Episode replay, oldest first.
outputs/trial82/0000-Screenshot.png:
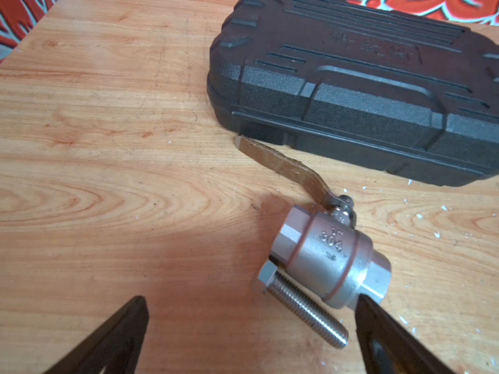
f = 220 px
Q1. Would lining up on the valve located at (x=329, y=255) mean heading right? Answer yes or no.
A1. yes

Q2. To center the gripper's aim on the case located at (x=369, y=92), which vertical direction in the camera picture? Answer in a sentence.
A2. For the jaws to point directly at the case located at (x=369, y=92), the camera frame direction is up.

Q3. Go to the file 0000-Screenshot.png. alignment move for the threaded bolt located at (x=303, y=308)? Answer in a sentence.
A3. To aim the arm at the threaded bolt located at (x=303, y=308), jog it 3.4 cm to the right and 3.5 cm down.

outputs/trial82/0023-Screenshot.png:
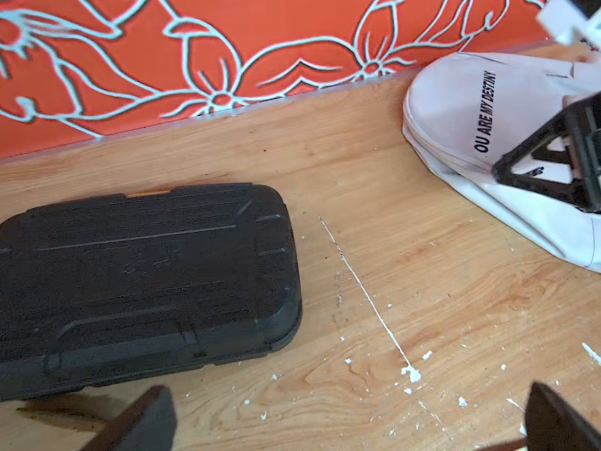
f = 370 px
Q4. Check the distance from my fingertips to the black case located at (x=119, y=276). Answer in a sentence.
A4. The black case located at (x=119, y=276) lies roughly 25.9 cm from the fingertips.

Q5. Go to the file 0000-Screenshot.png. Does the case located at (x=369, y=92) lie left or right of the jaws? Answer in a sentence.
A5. In the photo, the case located at (x=369, y=92) is found to the right of the gripper.

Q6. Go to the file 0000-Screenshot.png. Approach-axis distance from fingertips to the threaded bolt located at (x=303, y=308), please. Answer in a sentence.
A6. Ignoring sideways offset, the threaded bolt located at (x=303, y=308) is ahead of the fingertips along the tool axis by 2.4 cm.

